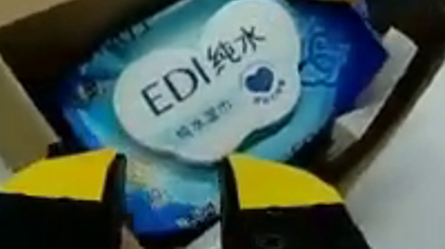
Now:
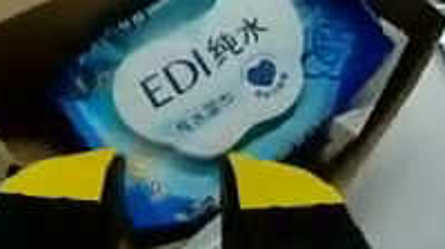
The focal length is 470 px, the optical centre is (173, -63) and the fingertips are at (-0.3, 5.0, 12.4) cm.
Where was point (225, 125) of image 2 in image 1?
[225, 131]
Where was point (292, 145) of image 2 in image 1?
[293, 149]
